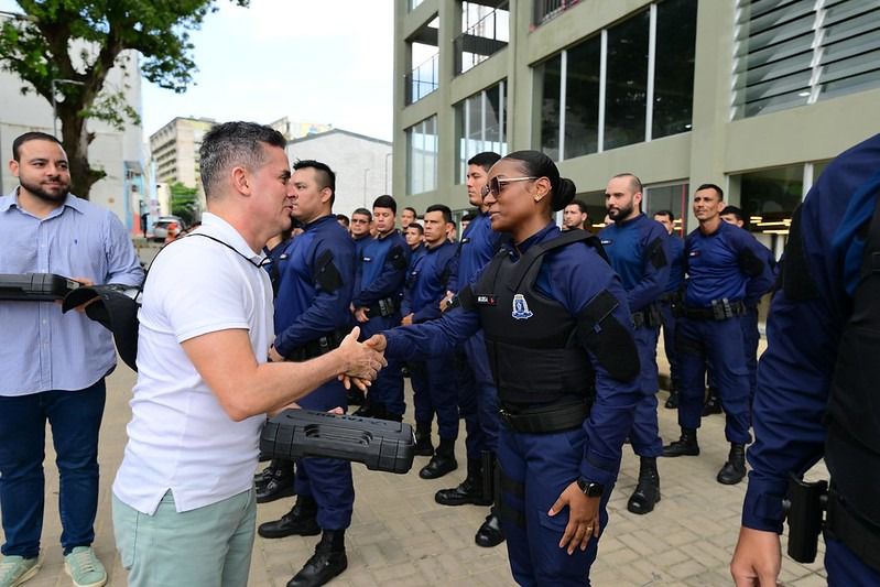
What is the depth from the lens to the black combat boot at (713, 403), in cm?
607.0
